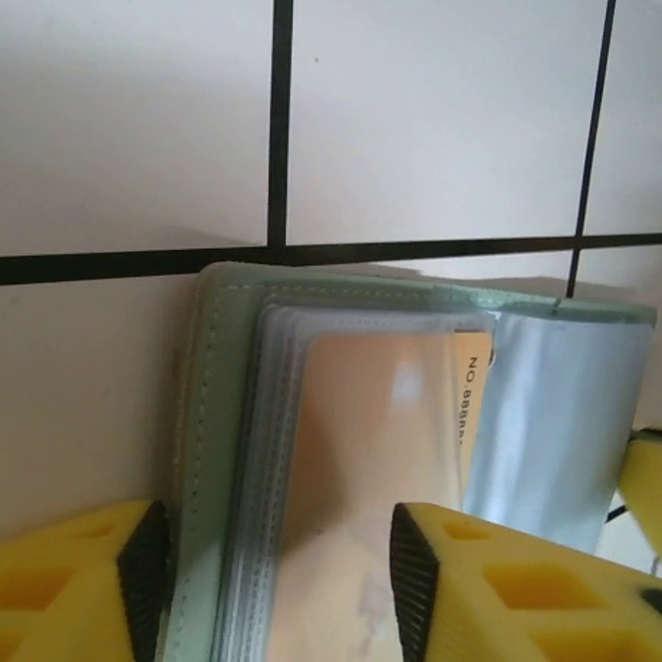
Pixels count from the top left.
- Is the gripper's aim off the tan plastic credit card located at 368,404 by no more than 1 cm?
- No.
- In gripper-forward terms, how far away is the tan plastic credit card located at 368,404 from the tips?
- About 10 mm.
